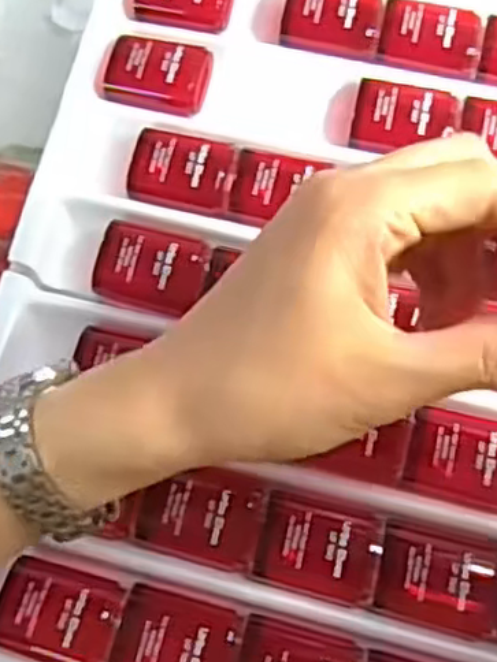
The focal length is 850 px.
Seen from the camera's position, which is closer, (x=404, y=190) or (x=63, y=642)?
(x=404, y=190)

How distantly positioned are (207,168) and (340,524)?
0.14 metres

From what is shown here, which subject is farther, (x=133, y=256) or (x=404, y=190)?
(x=133, y=256)

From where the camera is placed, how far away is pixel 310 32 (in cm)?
34.8

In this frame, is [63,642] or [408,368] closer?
[408,368]

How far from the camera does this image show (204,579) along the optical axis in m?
0.31

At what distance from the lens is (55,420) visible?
0.23m

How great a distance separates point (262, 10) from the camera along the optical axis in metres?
0.37

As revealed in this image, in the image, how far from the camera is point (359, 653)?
0.984 feet

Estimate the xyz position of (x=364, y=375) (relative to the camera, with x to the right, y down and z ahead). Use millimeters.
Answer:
(29, 11, 212)

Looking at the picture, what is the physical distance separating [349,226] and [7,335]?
0.591ft

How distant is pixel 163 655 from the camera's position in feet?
0.99

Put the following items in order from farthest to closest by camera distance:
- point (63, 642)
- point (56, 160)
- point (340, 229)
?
point (56, 160) → point (63, 642) → point (340, 229)

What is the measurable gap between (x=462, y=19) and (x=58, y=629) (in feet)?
0.92

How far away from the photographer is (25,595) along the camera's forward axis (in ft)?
1.02

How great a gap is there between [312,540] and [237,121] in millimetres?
175

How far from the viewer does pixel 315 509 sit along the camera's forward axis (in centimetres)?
30.9

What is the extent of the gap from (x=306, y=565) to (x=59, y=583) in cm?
8.6

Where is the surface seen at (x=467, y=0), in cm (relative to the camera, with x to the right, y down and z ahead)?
(11.7, -17.5, 42.9)

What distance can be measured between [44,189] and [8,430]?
0.15 metres

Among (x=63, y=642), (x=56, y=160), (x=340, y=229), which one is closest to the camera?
(x=340, y=229)

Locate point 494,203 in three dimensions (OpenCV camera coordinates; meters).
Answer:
(0.064, -0.033, 0.217)

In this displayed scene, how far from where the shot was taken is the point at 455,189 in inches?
8.42
